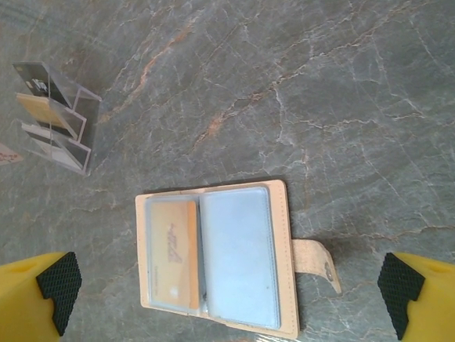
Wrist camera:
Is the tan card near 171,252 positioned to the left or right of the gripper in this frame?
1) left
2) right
1
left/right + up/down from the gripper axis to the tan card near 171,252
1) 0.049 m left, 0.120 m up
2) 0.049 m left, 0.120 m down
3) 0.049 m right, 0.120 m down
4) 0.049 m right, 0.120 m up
2
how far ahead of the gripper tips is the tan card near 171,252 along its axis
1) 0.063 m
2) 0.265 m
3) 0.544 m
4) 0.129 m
4
